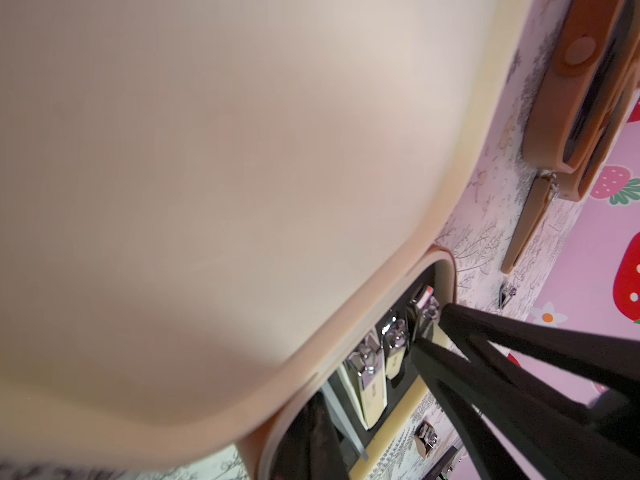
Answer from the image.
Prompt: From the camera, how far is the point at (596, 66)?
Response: 14.8 centimetres.

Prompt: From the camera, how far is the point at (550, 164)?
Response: 17.7 centimetres.

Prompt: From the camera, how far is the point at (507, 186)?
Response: 17.3 centimetres.

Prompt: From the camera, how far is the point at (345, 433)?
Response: 6.8 centimetres.

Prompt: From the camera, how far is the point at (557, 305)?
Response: 57.5 centimetres.

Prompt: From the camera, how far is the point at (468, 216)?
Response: 14.7 centimetres.

